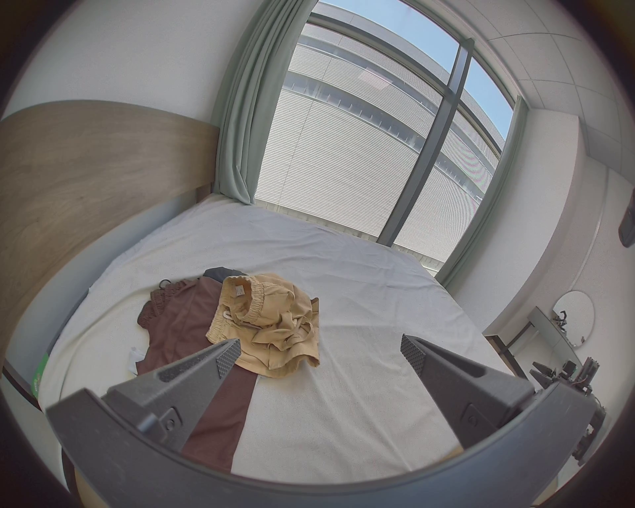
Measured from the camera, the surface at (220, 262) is 56.6 centimeters away.
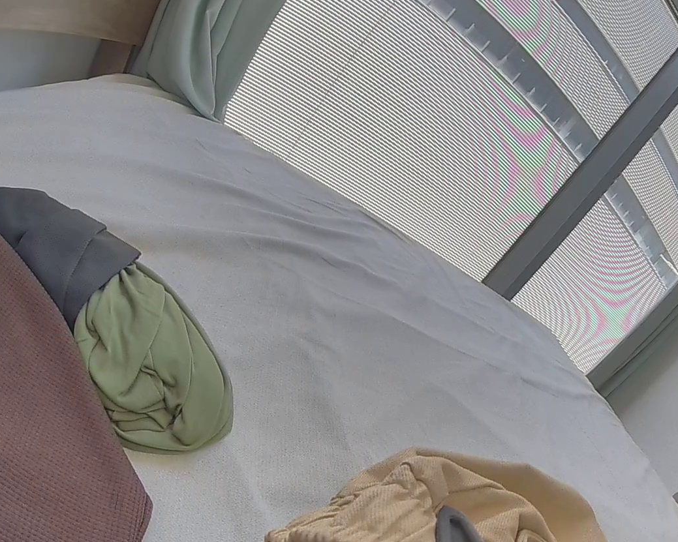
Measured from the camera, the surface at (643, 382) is 137.3 centimeters away.
